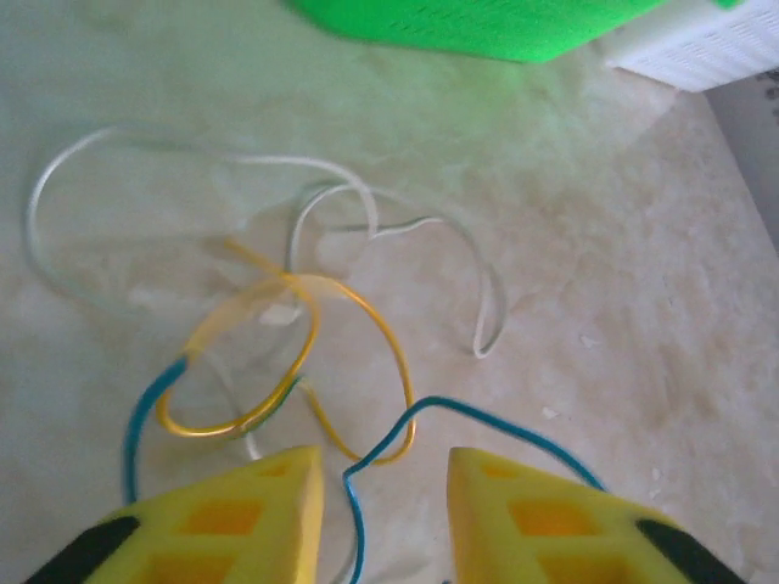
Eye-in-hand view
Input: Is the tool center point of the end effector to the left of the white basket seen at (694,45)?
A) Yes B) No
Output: A) Yes
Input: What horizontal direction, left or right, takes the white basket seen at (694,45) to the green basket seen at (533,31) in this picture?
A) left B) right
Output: A) left
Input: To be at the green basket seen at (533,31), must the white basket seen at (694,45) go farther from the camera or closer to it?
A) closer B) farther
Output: A) closer
